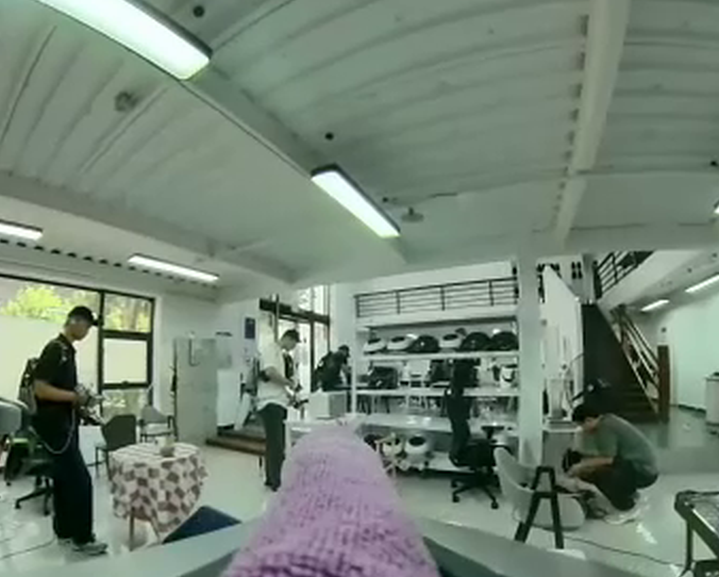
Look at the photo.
Operator: Figure out the depth difference between pixel (137, 367) and the closer pixel (409, 160)
Robot: 2.05 meters
Operator: How far back from the lens is pixel (166, 222)?
Robot: 3.42 meters
Operator: Measure the straight-line distance from pixel (394, 352) to pixel (409, 160).
Robot: 2.28 meters
Operator: Estimate how far from the lens pixel (473, 207) is.
Robot: 3.50 meters
Operator: I need the depth offset of pixel (164, 375) relative to pixel (394, 352), please.
Robot: 0.94 meters
